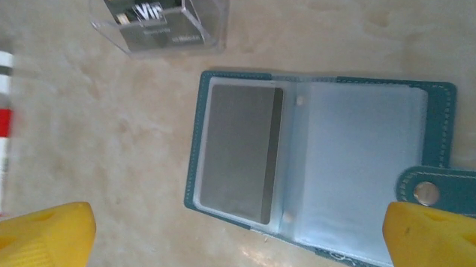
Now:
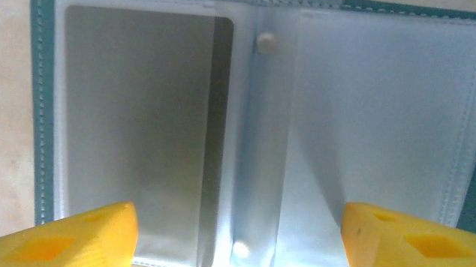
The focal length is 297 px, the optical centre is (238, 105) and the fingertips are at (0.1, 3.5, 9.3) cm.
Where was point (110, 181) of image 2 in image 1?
[221, 170]
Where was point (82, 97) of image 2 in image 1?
[215, 128]
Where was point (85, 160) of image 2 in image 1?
[212, 159]
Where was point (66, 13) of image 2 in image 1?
[212, 88]
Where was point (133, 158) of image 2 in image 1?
[233, 159]
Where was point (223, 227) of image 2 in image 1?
[276, 200]
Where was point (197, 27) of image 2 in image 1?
[267, 93]
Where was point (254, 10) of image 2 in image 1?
[295, 84]
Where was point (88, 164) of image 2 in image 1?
[213, 162]
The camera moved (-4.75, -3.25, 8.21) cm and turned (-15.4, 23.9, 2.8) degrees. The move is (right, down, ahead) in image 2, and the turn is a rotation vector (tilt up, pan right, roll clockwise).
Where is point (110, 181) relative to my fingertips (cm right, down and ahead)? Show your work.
In image 1: (221, 170)
Lens distortion: small
With the camera's turn undone = (221, 170) rotated by (15.4, -23.9, -2.8) degrees = (89, 95)
Shift in y = 95 - 181 = -86 px
Pixels from centre = 95 - 105 = -10 px
Depth = (focal length * move down - pixels from centre * move ahead) / shift = (297 * (-3.25) - (-10) * 8.21) / (-86) = (-965.25 - (-82.1)) / (-86) = -883.15 / (-86) = 10.3 cm
Right of the camera = (x - centre x) * depth / focal length = (110 - 238) * 10.3 / 297 = -4.4 cm
Down from the camera = (y - centre y) * depth / focal length = (181 - 105) * 10.3 / 297 = 2.6 cm
Offset = (right, down, depth) - fingertips = (-4.4, 2.6, 10.3) - (0.1, 3.5, 9.3) = (-4.5, -0.9, 1.0) cm
Between the fingers? maybe
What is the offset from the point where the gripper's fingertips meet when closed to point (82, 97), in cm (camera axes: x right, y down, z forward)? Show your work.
In image 1: (215, 128)
Lens distortion: small
With the camera's turn undone = (215, 128) rotated by (15.4, -23.9, -2.8) degrees = (75, 49)
Shift in y = 49 - 97 = -48 px
Pixels from centre = 49 - 105 = -56 px
Depth = (focal length * move down - pixels from centre * move ahead) / shift = (297 * (-3.25) - (-56) * 8.21) / (-48) = (-965.25 - (-459.76)) / (-48) = -505.49 / (-48) = 10.5 cm
Right of the camera = (x - centre x) * depth / focal length = (82 - 238) * 10.5 / 297 = -5.5 cm
Down from the camera = (y - centre y) * depth / focal length = (97 - 105) * 10.5 / 297 = -0.3 cm
Offset = (right, down, depth) - fingertips = (-5.5, -0.3, 10.5) - (0.1, 3.5, 9.3) = (-5.6, -3.8, 1.2) cm
Between the fingers? no
